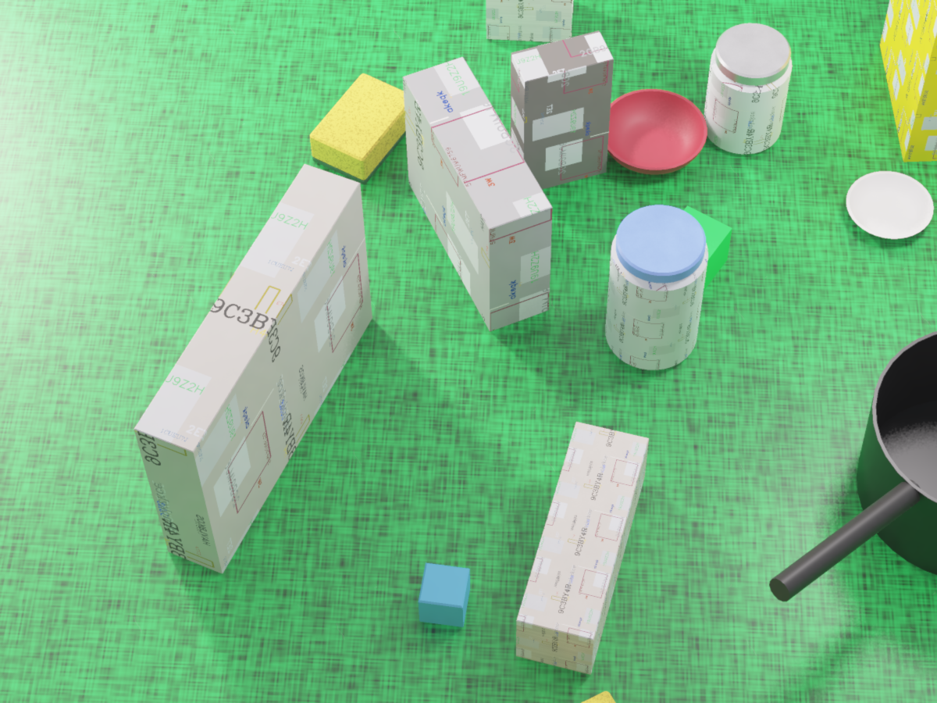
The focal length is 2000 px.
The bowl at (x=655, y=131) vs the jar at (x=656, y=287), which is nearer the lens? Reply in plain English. In the comparison between the bowl at (x=655, y=131) and the jar at (x=656, y=287), the closer to the camera is the jar.
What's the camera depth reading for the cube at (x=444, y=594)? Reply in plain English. From the viewpoint of this photo, the cube at (x=444, y=594) is 5.7 ft away.
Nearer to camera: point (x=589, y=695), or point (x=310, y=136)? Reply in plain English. Between point (x=589, y=695) and point (x=310, y=136), the one closer to the camera is point (x=589, y=695).
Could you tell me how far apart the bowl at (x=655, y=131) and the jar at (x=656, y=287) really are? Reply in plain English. The bowl at (x=655, y=131) and the jar at (x=656, y=287) sit about 1.1 ft from each other.
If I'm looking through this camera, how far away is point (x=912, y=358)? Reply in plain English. Looking through the camera, point (x=912, y=358) is about 5.9 ft away.
